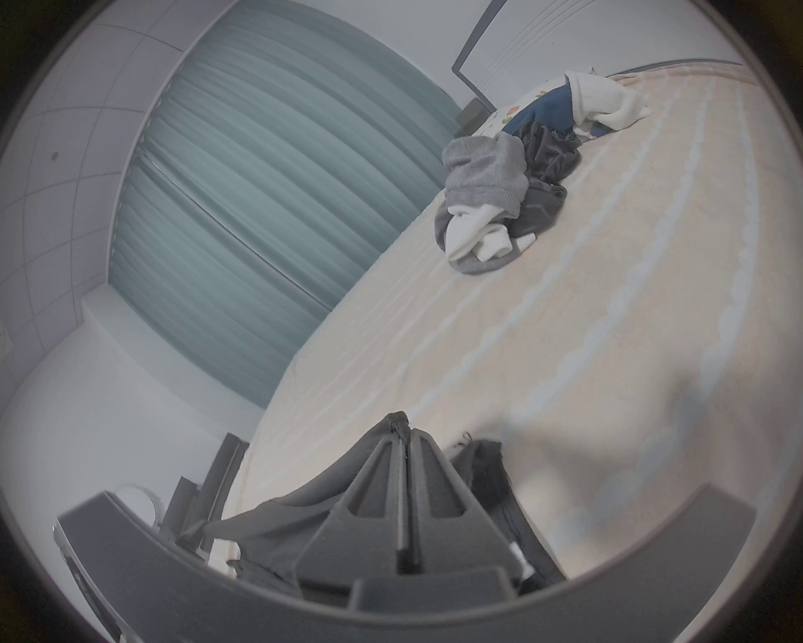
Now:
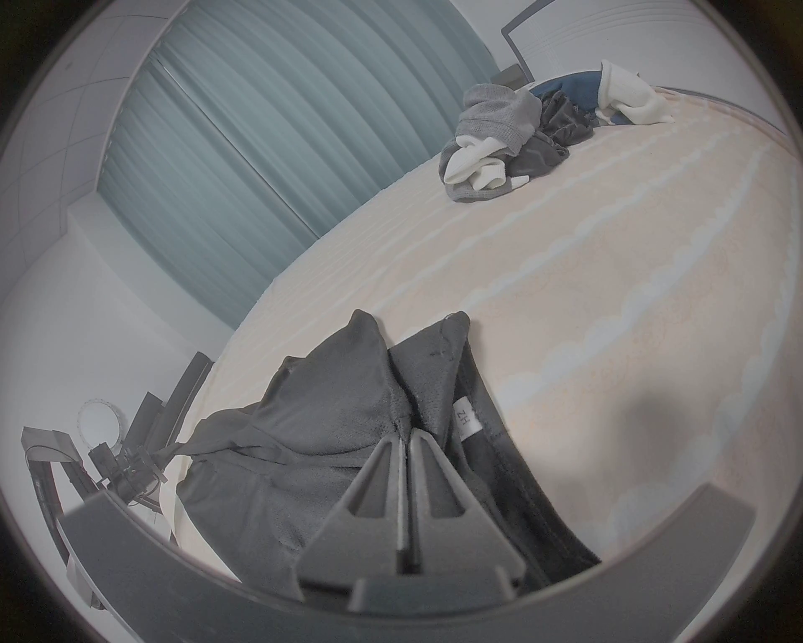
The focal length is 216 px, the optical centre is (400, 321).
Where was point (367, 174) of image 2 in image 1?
[364, 241]
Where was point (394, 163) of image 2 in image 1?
[387, 224]
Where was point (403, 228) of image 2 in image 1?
[414, 310]
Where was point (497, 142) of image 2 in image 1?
[494, 208]
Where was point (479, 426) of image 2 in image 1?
[536, 573]
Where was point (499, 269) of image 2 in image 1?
[535, 376]
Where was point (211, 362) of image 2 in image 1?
[244, 442]
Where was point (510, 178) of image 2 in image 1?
[515, 242]
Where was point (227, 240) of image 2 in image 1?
[242, 323]
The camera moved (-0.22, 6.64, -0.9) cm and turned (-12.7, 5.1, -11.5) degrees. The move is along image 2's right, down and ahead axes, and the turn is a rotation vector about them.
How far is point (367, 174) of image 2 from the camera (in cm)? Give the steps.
Match in image 1: (364, 241)
Lens distortion: too large to triangulate
Depth by eye ≈ 124.2 cm
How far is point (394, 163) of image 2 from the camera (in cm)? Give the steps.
Match in image 1: (387, 224)
Lens distortion: too large to triangulate
Depth by eye ≈ 120.4 cm
